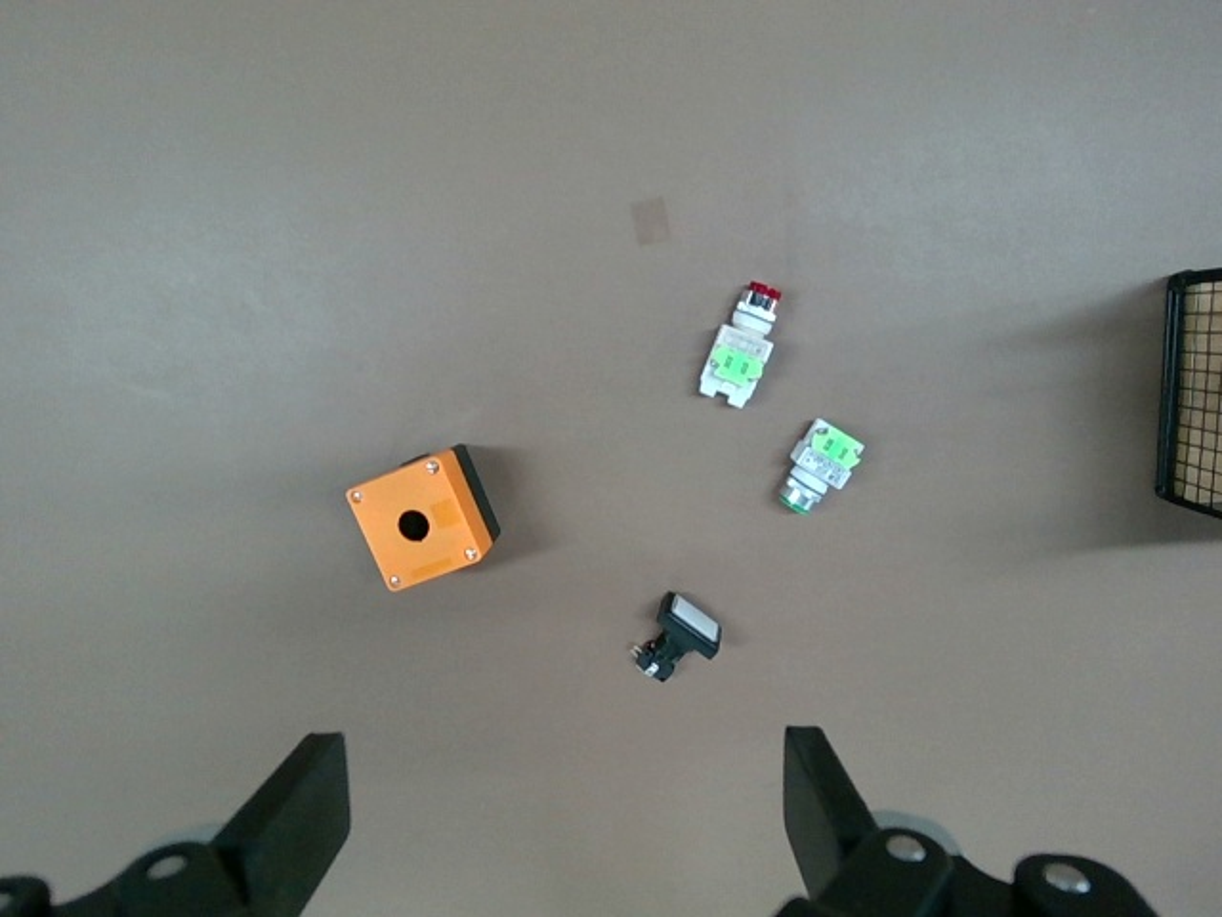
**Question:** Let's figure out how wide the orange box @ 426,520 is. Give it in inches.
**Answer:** 3.4 in

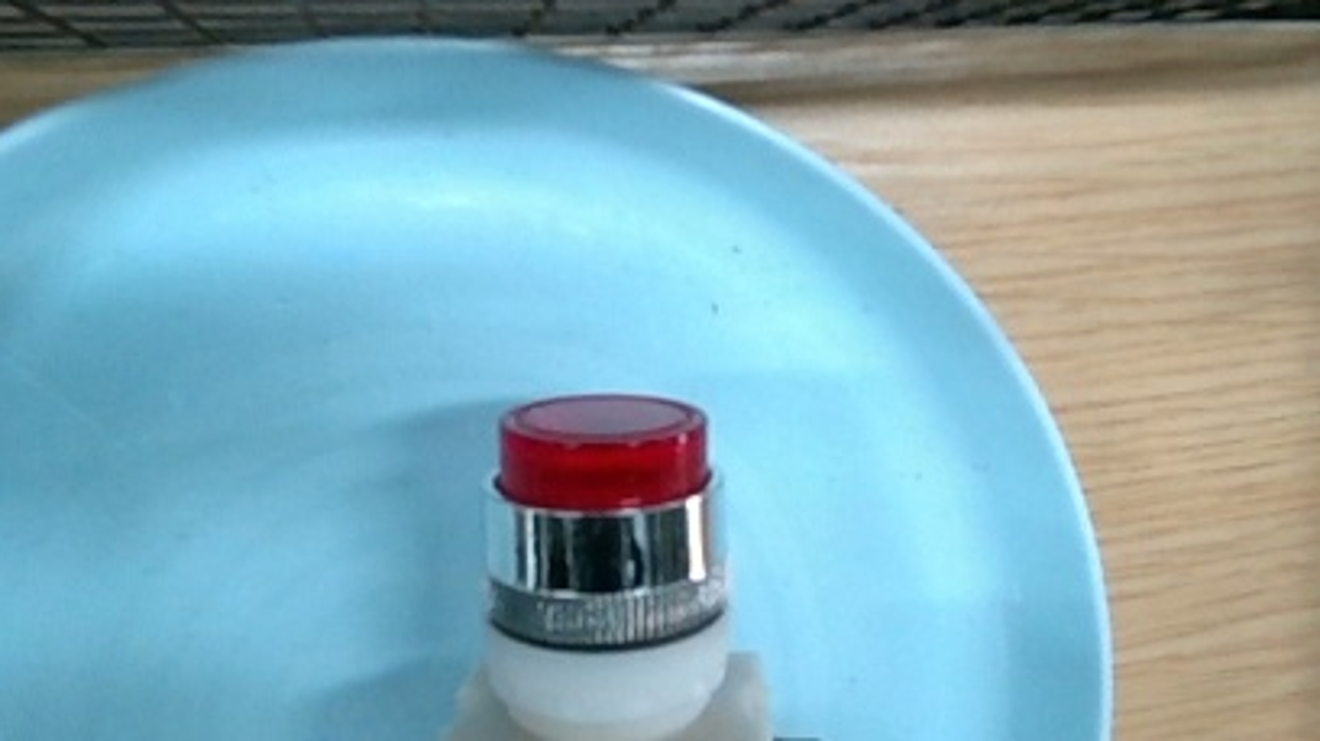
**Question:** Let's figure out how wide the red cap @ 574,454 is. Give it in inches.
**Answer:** 0.9 in

